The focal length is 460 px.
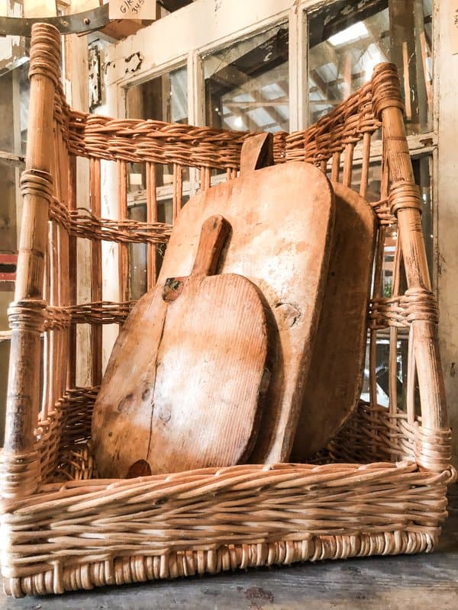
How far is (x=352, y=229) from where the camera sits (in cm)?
70

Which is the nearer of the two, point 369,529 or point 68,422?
point 369,529

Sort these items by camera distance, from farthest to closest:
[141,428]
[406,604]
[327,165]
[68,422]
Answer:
1. [327,165]
2. [68,422]
3. [141,428]
4. [406,604]

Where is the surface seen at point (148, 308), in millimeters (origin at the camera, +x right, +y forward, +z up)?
(-130, 744, -6)

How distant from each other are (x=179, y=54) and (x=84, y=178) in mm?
397

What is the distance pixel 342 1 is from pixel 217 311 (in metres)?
0.75

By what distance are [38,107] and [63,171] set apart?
0.16 metres

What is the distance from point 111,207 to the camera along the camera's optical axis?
1250mm

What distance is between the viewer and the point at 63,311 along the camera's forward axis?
27.1 inches

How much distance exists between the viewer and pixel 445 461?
54 centimetres

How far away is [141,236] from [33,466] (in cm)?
50

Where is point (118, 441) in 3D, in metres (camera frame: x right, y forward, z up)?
(-0.16, 0.66, -0.20)

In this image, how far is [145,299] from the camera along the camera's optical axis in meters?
0.76

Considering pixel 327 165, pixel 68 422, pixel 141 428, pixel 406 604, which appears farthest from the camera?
pixel 327 165

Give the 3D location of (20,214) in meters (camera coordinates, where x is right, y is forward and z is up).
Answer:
(-0.53, 1.17, 0.23)

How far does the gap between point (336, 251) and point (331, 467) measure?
1.07ft

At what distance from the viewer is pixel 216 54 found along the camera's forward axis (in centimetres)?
112

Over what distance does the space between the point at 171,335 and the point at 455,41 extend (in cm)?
70

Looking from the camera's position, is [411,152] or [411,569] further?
[411,152]

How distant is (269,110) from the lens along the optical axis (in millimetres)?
1074

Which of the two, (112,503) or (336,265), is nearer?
(112,503)

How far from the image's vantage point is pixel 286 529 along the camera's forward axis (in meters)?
0.50

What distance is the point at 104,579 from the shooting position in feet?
1.53
